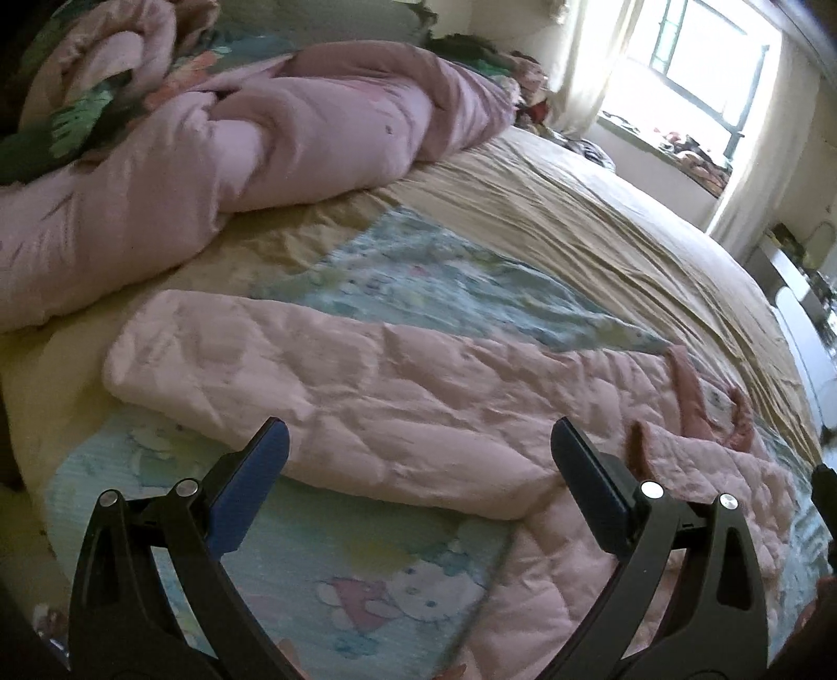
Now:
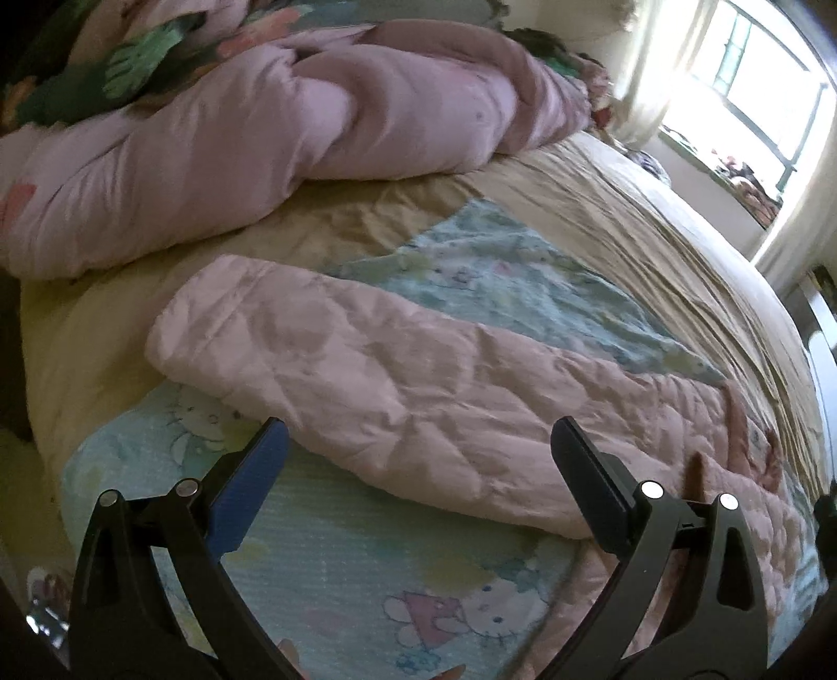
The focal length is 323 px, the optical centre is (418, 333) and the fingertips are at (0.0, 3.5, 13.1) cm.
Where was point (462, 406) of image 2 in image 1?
[365, 399]
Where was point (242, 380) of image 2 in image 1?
[176, 395]
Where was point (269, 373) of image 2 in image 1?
[197, 386]
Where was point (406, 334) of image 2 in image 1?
[312, 340]
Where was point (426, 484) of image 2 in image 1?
[333, 472]
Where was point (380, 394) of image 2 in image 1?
[289, 394]
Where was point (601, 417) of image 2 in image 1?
[516, 398]
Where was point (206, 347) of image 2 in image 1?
[148, 371]
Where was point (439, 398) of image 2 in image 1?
[344, 394]
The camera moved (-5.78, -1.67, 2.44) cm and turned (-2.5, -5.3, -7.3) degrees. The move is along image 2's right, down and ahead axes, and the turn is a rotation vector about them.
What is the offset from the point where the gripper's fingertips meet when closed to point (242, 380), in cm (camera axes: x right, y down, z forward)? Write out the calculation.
Match in image 1: (176, 395)
Lens distortion: large, but it has little effect on this depth
Without the rotation = (176, 395) rotated by (2.5, 5.3, 7.3) degrees = (216, 350)
Shift in y = 350 − 380 = -30 px
Pixels from centre = 350 − 333 = 17 px
Depth = (focal length × move down − pixels from centre × move ahead) ÷ shift = (323 × (-1.67) − 17 × 2.44) ÷ (-30) = (-539.41 − 41.48) ÷ (-30) = -580.89 ÷ (-30) = 19.4 cm
Right of the camera ≈ -12.0 cm
Down from the camera ≈ 3.2 cm
Offset = (right, down, depth) − fingertips = (-12.0, 3.2, 19.4) − (0.0, 3.5, 13.1) = (-12.0, -0.3, 6.3) cm
Is that point where the fingertips would close? no
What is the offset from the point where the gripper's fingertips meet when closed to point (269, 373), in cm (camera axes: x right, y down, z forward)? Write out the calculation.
Match in image 1: (197, 386)
Lens distortion: too large to triangulate
Estimated depth ≈ 20.9 cm
Right of the camera ≈ -10.4 cm
Down from the camera ≈ 2.8 cm
Offset = (right, down, depth) − fingertips = (-10.4, 2.8, 20.9) − (0.0, 3.5, 13.1) = (-10.4, -0.7, 7.8) cm
Is that point where the fingertips would close? no
